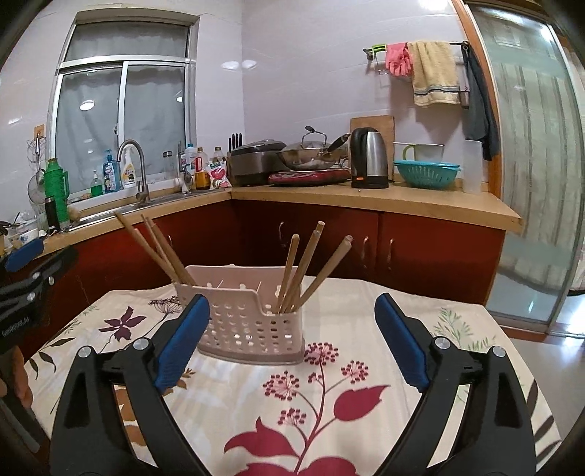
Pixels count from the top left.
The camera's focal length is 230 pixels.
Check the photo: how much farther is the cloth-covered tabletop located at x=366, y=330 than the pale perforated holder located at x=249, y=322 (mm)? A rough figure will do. 86 mm.
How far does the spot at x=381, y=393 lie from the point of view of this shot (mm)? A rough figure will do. 241 mm.
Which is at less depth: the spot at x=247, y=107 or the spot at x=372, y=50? The spot at x=372, y=50.
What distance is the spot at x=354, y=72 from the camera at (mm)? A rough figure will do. 1011 mm.
